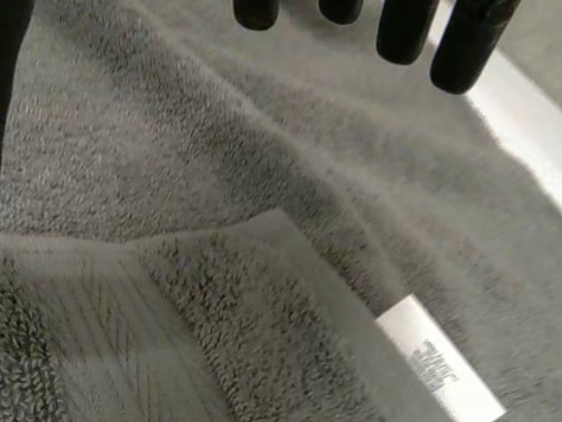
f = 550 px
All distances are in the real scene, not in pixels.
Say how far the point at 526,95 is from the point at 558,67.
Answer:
It comes to 6.0 cm.
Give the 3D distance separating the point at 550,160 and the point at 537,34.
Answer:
That's roughly 22.1 cm.
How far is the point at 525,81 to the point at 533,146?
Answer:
Somewhere around 16.2 cm.
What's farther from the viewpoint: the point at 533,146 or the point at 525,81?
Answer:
The point at 525,81, by depth.
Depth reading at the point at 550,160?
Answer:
The depth is 52.1 cm.
